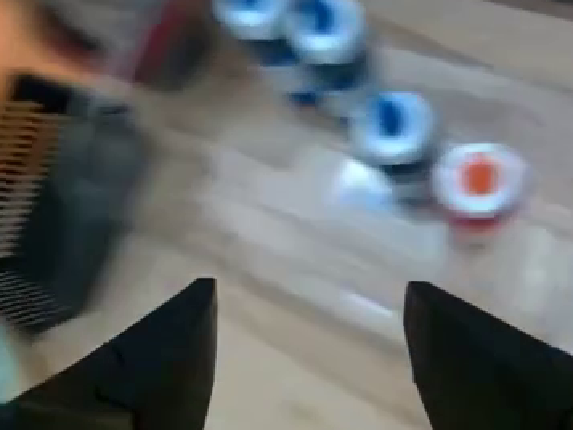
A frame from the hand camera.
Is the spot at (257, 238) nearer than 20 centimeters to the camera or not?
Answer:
No.
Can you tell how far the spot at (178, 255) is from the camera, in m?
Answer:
I'd estimate 0.345 meters.
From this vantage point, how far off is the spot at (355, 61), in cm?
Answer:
It's roughly 24.0 centimeters from the lens.
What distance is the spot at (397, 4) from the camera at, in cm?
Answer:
Roughly 32.7 centimeters.
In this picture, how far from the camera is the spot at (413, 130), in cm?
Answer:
Its depth is about 20.8 centimeters.
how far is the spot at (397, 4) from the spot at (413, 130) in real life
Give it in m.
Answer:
Best guess: 0.155 meters.
